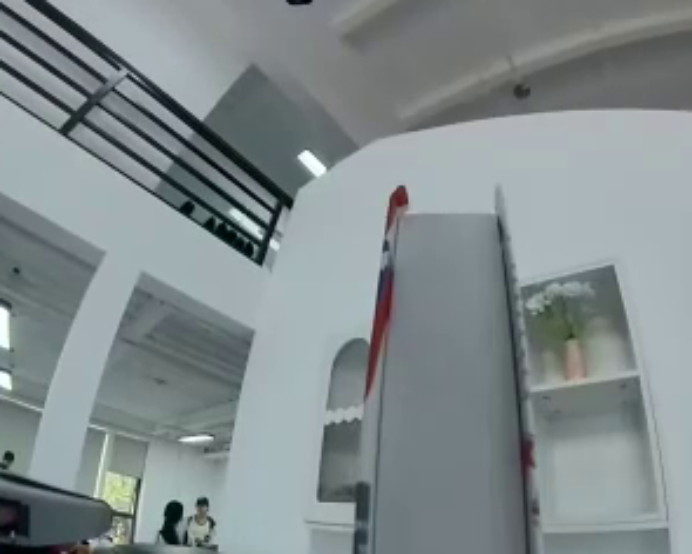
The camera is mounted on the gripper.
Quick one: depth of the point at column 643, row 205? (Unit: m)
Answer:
0.98 m.
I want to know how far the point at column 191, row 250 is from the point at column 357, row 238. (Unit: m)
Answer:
0.96 m.
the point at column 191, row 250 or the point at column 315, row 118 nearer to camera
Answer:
The point at column 191, row 250.
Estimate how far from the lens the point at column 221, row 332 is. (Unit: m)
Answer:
2.50 m.
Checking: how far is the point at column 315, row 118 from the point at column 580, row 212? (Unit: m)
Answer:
3.34 m.
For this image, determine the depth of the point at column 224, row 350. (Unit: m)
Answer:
2.82 m.
